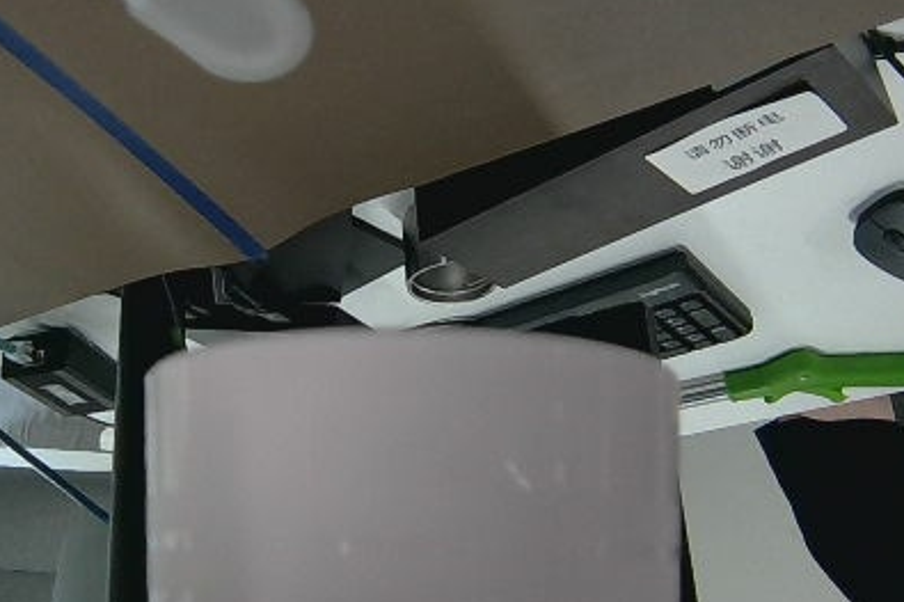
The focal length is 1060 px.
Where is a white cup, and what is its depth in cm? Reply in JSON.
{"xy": [415, 529], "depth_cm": 9.8}
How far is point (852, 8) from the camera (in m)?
0.38
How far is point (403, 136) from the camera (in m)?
0.44
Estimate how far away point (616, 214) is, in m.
0.56
